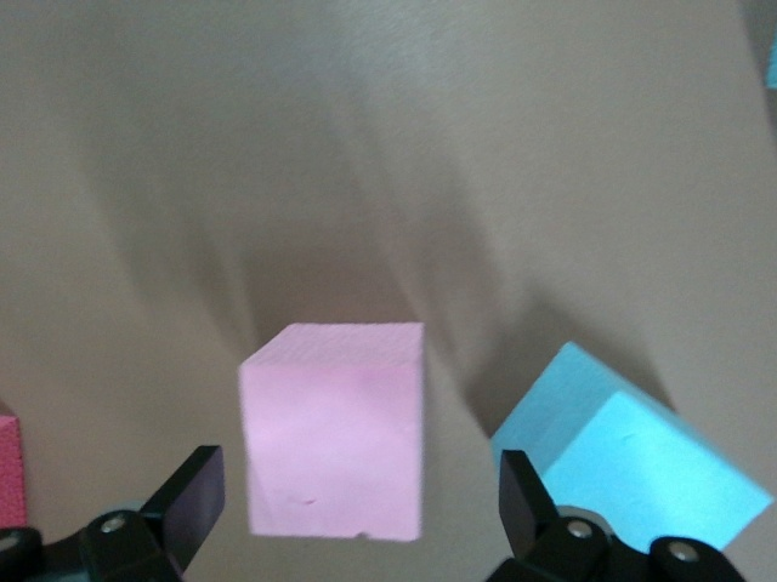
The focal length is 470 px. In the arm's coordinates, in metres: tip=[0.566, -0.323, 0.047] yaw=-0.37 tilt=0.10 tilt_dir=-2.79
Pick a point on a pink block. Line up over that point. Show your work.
Pink block: pixel (334, 427)
Where the gripper would land: (362, 473)
Gap right in the picture ≈ -0.009 m
Gap up in the picture ≈ 0.020 m
Picture right, in the arm's axes = (cos(yaw), sin(yaw)) = (cos(-0.37), sin(-0.37)) = (0.932, -0.362)
Picture up, in the arm's axes = (-sin(yaw), cos(yaw)) = (0.362, 0.932)
Move = gap right · picture right + gap up · picture up = -0.009 · (0.932, -0.362) + 0.020 · (0.362, 0.932) = (-0.001, 0.022) m
New position = tip + move = (0.566, -0.323) + (-0.001, 0.022) = (0.565, -0.301) m
Distance to move = √((-0.001)² + 0.022²) = 0.022 m
Already lined up (within 0.02 m)? 0.022 ≥ 0.02, so no
